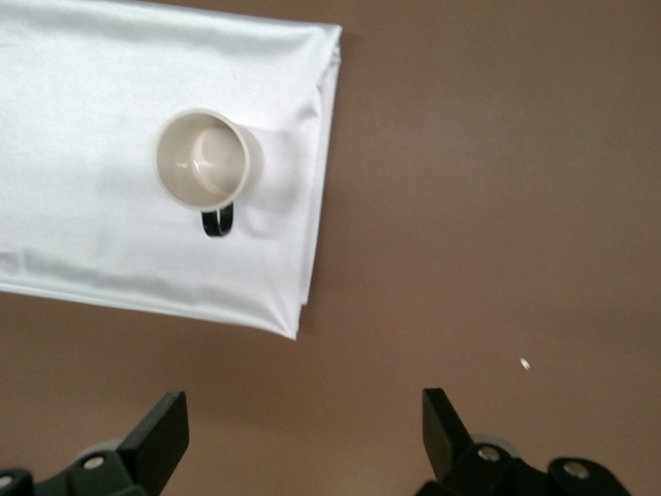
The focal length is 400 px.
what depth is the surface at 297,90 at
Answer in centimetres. roughly 43.2 cm
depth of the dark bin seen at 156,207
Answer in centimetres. no dark bin in this image
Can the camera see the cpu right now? no
